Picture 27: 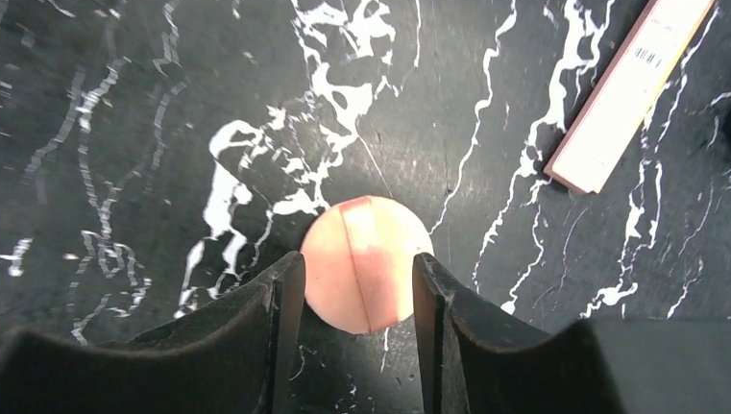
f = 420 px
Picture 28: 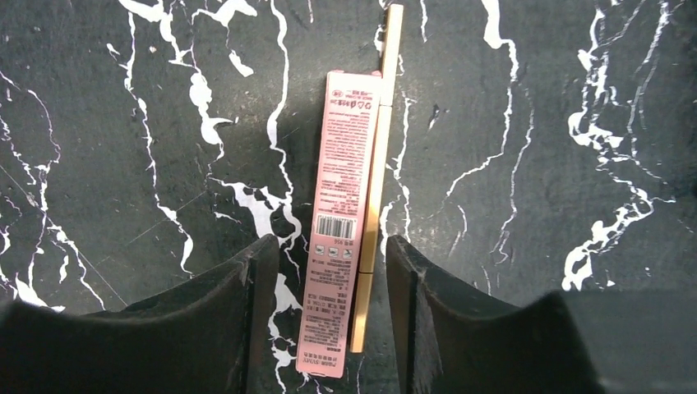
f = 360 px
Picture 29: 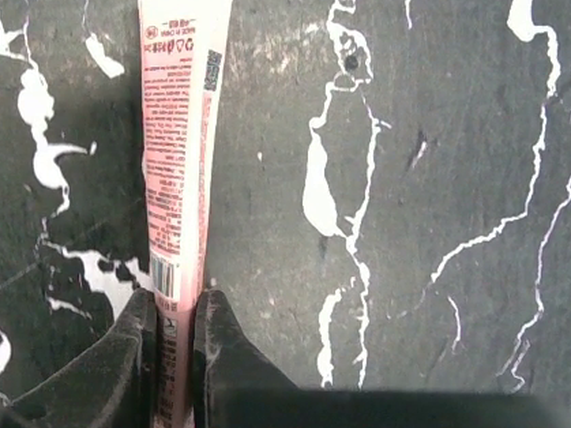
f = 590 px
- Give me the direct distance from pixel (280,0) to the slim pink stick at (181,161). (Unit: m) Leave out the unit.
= 0.052
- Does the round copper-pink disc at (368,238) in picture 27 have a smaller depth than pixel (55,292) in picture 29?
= no
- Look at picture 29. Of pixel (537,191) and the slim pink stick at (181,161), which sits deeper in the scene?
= pixel (537,191)
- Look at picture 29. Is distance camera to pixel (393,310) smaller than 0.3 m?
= yes
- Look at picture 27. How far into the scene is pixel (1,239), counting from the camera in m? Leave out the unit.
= 0.170
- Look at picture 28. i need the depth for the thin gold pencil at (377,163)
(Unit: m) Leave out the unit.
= 0.153
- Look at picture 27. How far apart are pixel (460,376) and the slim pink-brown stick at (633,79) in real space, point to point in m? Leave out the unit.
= 0.182
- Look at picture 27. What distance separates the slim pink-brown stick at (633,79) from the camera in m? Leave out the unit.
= 0.186
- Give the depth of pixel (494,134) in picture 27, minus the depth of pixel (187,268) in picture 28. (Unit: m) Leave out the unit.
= 0.041
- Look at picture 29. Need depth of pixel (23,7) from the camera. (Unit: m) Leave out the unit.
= 0.133
